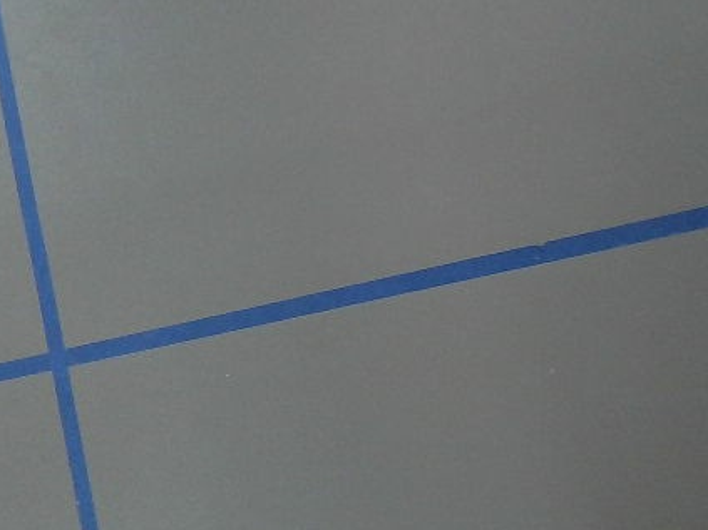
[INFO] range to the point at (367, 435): 39.6 cm
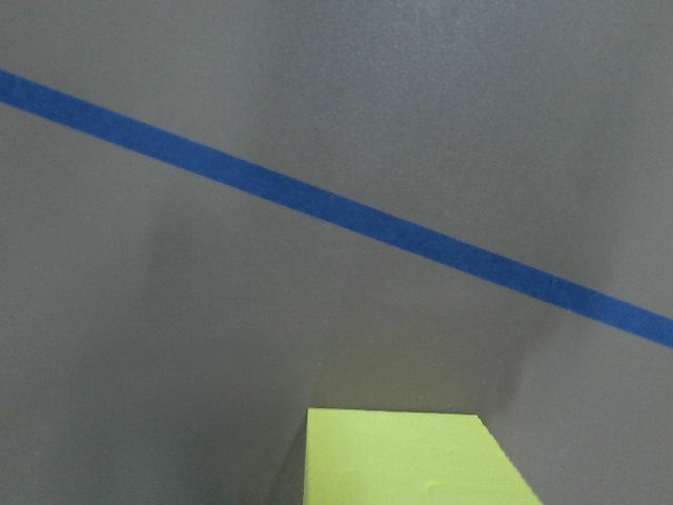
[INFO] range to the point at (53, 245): 16.1 cm
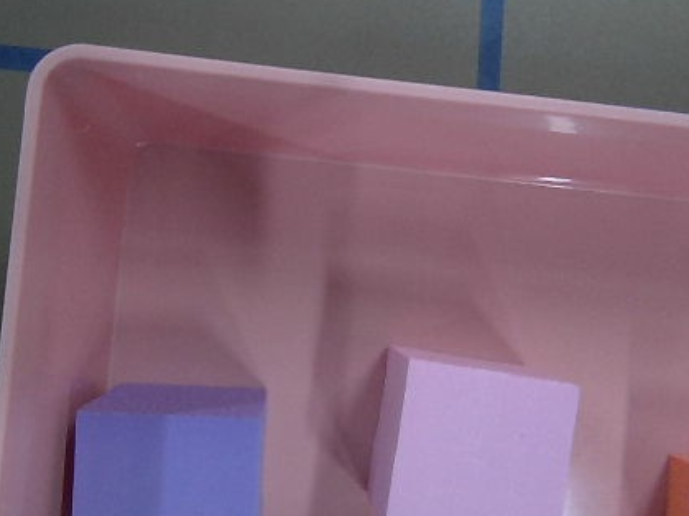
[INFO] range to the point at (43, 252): 23.3 cm
